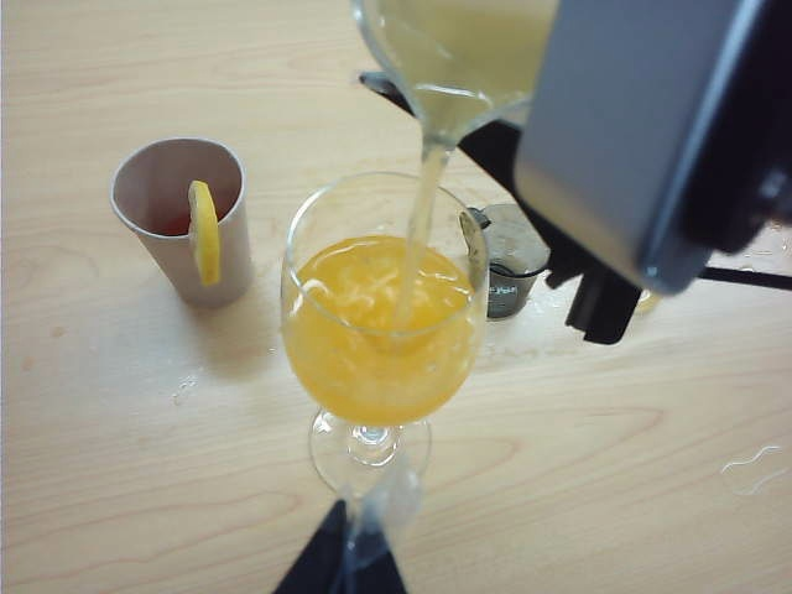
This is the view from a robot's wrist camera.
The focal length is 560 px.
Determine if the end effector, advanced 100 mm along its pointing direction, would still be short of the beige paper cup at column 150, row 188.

yes

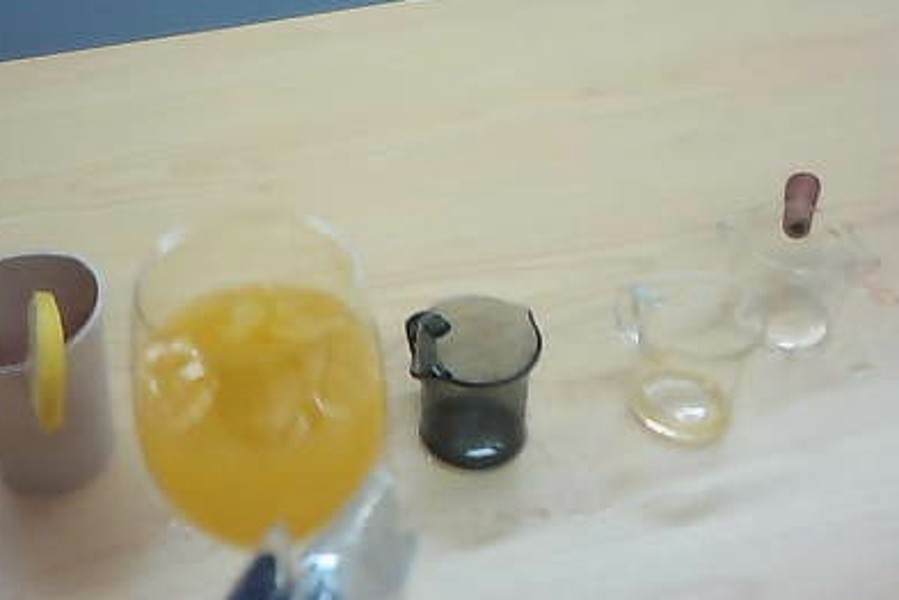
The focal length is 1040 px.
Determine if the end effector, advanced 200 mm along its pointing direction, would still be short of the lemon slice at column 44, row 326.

yes

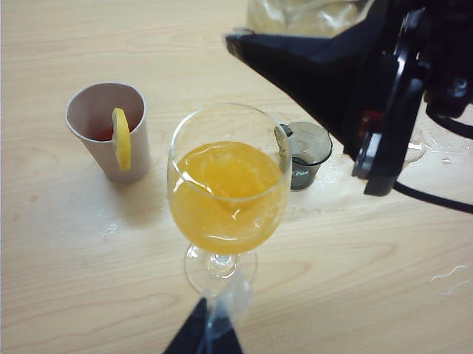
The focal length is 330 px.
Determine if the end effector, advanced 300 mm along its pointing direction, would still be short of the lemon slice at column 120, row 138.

no

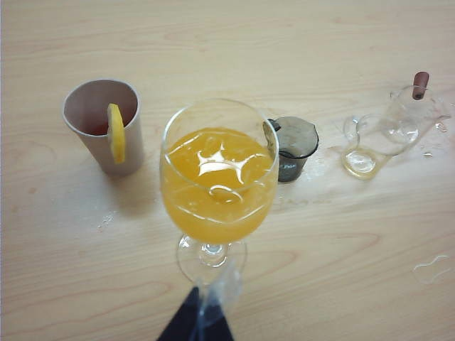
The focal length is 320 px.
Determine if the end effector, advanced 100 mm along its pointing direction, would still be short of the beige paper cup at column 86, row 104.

yes

